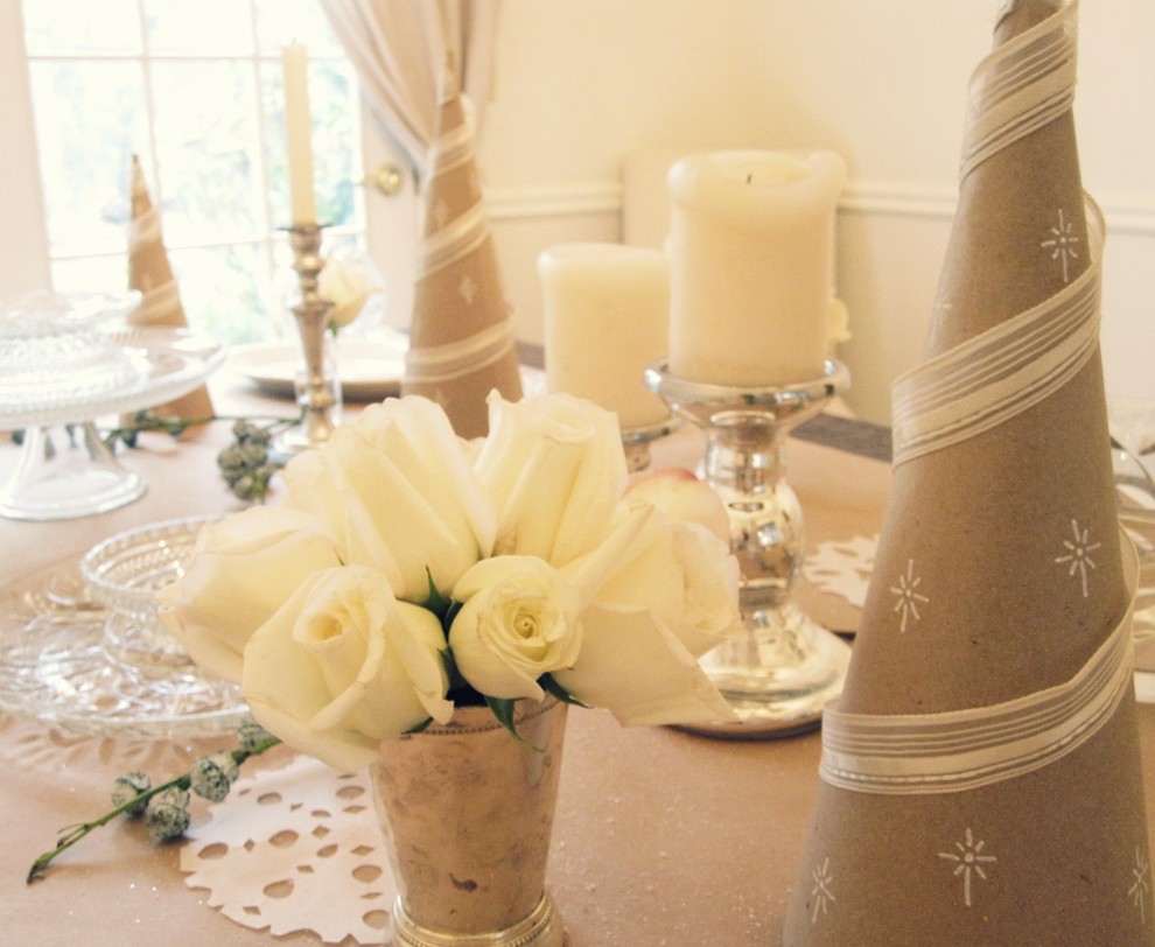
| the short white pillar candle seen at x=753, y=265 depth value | 36.4 inches. |
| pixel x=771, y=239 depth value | 36.2 inches. |
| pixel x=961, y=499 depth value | 27.1 inches. |
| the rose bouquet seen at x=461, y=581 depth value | 27.7 inches. |
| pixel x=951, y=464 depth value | 27.3 inches. |
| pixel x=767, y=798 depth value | 35.3 inches. |
